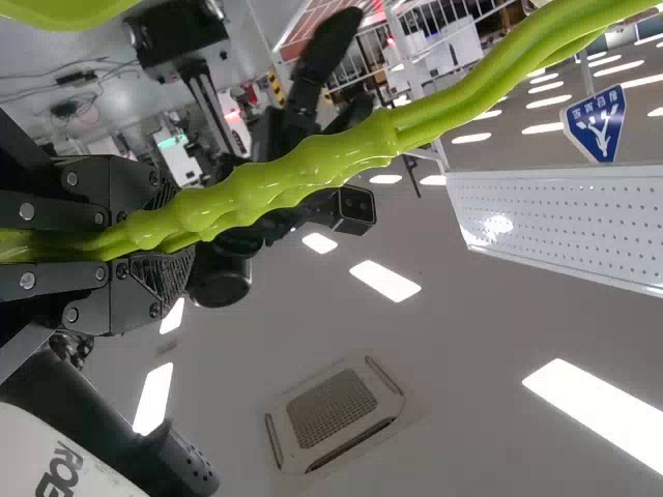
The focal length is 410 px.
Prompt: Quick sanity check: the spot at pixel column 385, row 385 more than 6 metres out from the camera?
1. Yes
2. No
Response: 2

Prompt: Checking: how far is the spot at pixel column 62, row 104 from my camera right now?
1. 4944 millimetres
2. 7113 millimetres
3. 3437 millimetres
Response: 3

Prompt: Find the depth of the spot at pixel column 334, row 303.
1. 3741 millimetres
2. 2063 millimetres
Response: 1

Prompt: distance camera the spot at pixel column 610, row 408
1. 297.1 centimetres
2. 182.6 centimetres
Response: 2

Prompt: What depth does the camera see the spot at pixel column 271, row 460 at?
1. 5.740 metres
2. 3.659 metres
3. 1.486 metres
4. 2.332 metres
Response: 4

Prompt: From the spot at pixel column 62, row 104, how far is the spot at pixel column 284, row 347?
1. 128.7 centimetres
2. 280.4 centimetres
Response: 2

